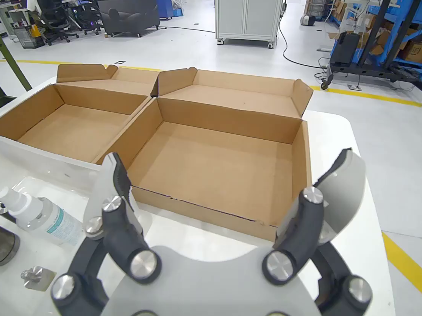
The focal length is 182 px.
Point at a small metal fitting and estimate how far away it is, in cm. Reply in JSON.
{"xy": [34, 275], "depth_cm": 19.2}
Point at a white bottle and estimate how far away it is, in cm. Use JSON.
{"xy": [40, 215], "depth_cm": 19.6}
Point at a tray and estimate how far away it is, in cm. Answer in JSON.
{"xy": [40, 161], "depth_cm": 27.8}
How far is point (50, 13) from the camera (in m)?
3.209
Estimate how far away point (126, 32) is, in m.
3.478
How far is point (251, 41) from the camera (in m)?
2.898
